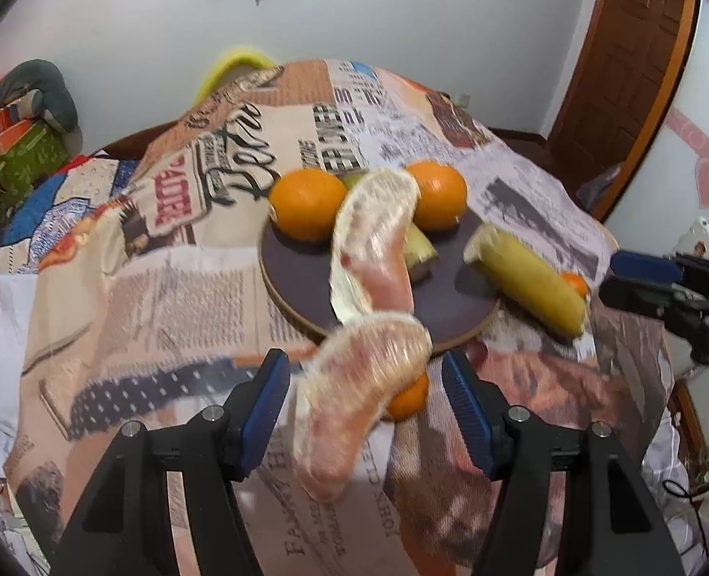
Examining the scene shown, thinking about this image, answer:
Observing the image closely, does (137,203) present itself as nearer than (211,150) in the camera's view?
Yes

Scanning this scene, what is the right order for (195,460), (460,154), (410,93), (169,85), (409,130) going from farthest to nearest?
(169,85)
(410,93)
(409,130)
(460,154)
(195,460)

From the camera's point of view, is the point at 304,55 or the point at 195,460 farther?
the point at 304,55

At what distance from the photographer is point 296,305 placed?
0.604 ft

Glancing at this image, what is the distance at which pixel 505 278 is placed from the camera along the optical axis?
0.601 ft

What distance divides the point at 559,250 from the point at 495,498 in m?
0.249

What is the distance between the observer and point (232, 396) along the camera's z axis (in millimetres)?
85

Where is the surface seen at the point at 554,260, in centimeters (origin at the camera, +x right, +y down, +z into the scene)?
(19.6, -2.5, 24.8)

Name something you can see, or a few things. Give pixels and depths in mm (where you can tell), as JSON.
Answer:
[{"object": "wooden door", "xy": [626, 60]}, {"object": "dark round plate", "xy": [294, 275], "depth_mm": 205}, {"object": "small mandarin", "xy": [409, 398], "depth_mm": 144}, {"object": "peeled pomelo segment", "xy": [377, 246], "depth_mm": 192}]

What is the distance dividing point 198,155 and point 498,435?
0.378 meters

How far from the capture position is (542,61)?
4.207 feet

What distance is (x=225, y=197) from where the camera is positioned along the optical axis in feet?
0.840

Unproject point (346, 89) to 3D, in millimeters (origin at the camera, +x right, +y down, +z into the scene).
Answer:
(-18, -370, 475)

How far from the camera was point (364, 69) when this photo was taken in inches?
21.13

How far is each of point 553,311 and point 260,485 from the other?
0.214 meters

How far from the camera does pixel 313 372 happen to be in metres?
0.143

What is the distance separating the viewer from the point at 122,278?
0.199m

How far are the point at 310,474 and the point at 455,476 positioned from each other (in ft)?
0.255
